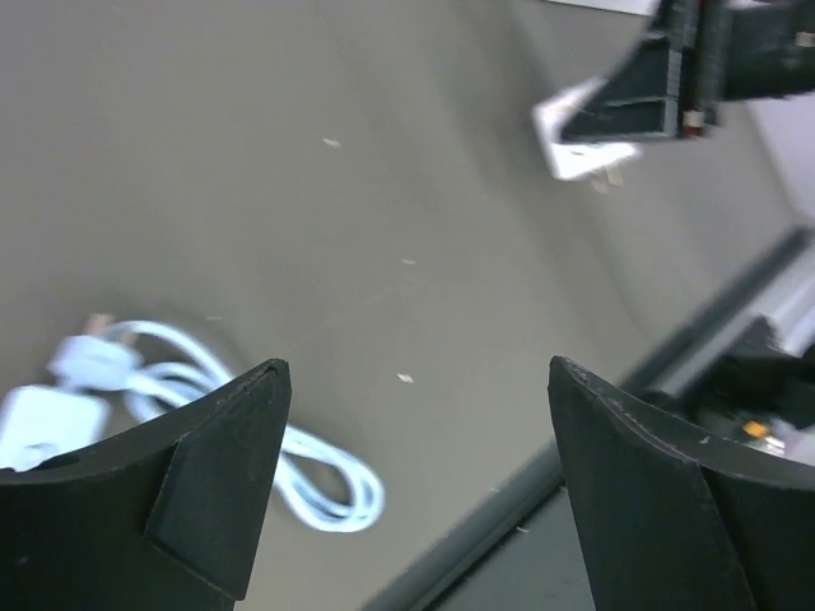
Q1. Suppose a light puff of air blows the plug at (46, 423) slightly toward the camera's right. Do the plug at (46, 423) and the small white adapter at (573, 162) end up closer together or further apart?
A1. Closer together

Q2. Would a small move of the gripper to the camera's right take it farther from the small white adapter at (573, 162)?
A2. No

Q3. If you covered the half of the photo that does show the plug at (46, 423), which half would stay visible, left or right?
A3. Right

